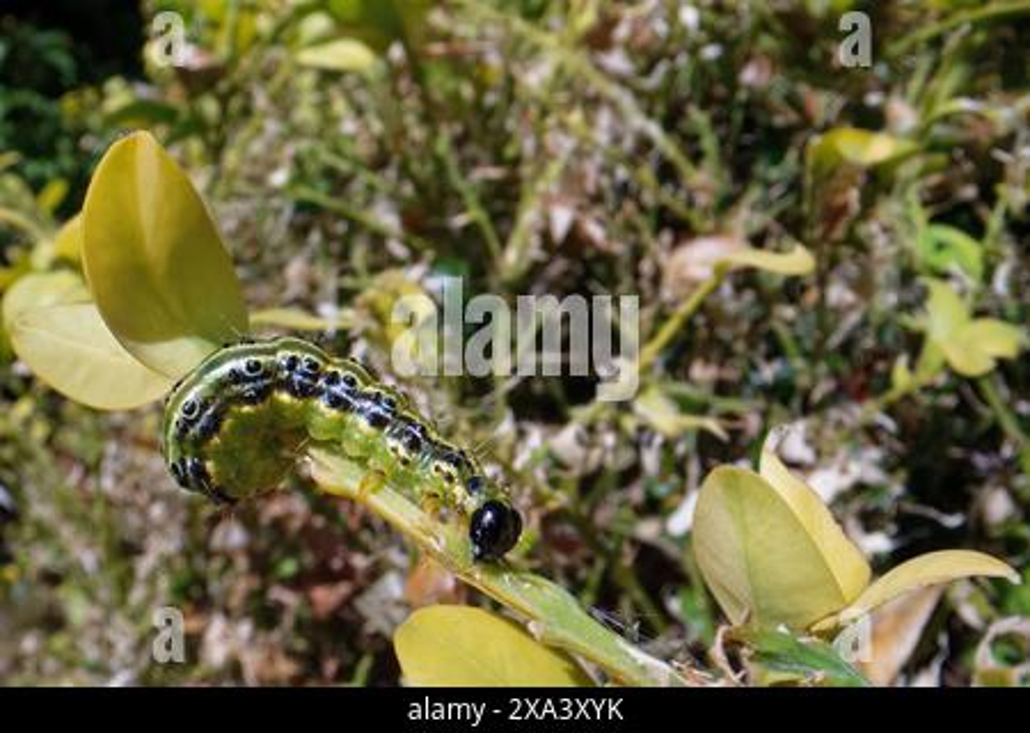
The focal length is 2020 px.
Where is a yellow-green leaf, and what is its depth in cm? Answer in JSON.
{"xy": [156, 259], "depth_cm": 13.8}
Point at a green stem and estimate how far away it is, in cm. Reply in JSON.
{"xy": [500, 580], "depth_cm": 13.4}
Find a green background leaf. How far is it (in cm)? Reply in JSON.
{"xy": [477, 651], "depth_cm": 13.4}
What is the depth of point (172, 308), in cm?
14.1
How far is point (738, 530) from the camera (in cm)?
13.3
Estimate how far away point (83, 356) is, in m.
0.14
